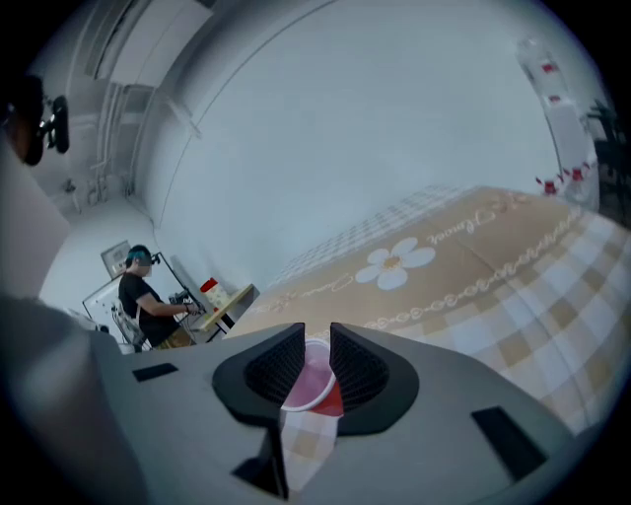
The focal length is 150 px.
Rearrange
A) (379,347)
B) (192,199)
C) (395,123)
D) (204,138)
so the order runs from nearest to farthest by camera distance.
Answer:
(379,347)
(395,123)
(204,138)
(192,199)

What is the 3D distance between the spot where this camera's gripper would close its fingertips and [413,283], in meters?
0.219

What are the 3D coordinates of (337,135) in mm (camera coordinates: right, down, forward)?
(134, -632, 685)

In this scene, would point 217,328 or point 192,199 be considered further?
point 217,328

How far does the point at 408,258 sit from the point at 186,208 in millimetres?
1928

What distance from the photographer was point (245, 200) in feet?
3.392

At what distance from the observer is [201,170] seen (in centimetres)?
102.7

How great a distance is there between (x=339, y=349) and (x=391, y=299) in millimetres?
186

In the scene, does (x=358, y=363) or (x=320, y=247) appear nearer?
(x=358, y=363)

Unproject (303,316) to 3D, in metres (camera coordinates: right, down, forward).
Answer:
(-0.025, 0.161, 0.346)

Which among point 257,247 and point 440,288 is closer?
point 440,288

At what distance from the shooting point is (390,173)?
2.260 ft

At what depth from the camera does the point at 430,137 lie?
21.19 inches

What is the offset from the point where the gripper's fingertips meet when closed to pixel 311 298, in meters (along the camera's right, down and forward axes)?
(0.001, 0.080, 0.295)

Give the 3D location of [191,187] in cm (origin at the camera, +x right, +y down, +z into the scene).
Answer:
(-119.3, -62.0, 114.8)

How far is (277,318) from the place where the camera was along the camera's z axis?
40.6 cm

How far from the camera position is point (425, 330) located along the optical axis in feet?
0.486

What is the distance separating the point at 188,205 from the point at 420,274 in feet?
6.237

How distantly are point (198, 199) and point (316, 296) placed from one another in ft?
4.937

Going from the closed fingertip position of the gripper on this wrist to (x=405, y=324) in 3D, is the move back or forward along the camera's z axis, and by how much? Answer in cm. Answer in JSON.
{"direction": "forward", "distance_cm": 6.9}

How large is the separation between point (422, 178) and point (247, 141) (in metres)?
1.107

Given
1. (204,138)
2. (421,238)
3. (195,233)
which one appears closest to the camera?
(421,238)

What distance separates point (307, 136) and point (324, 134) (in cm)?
10.5

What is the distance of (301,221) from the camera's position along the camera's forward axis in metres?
0.973

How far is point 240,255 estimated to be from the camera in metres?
1.308

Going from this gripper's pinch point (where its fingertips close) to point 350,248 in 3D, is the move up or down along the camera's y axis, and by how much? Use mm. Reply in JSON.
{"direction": "up", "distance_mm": 64}

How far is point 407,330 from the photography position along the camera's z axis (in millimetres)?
165
